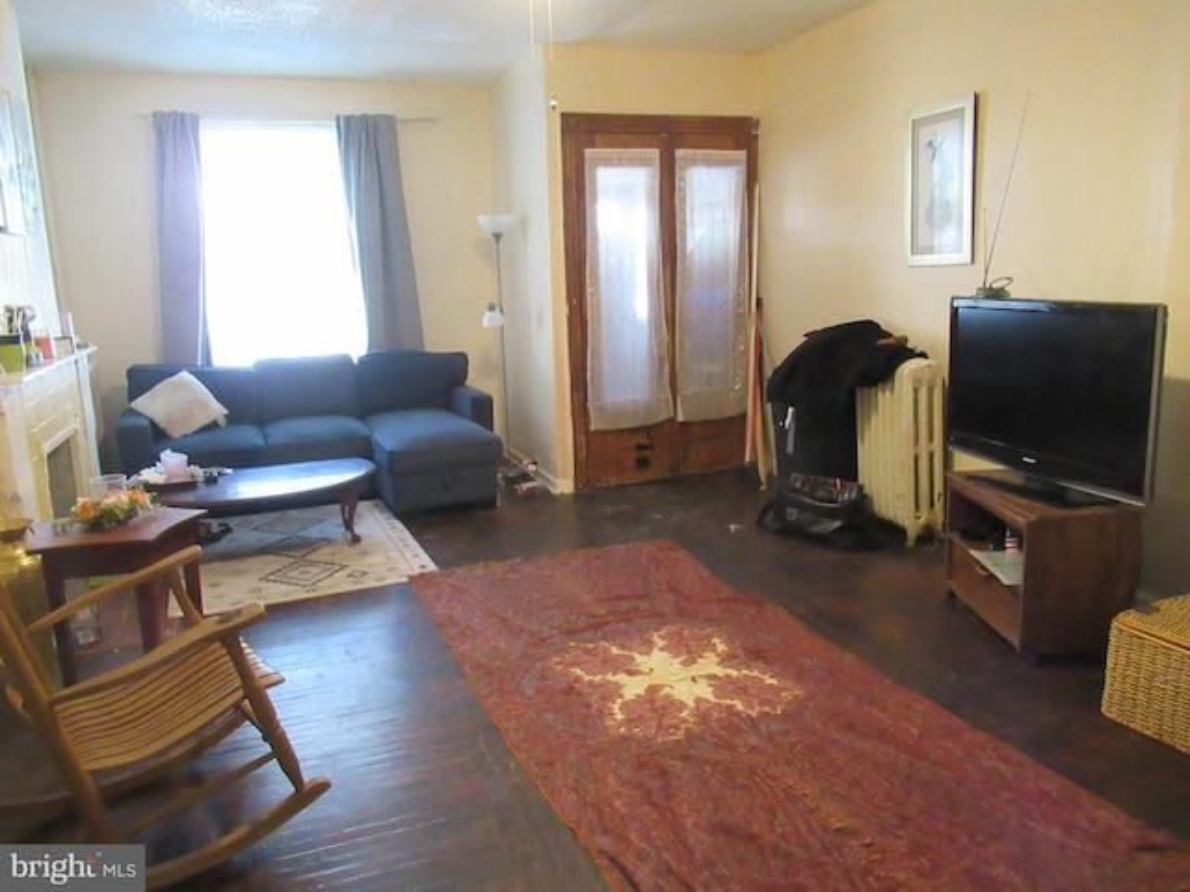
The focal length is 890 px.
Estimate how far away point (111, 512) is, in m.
2.939
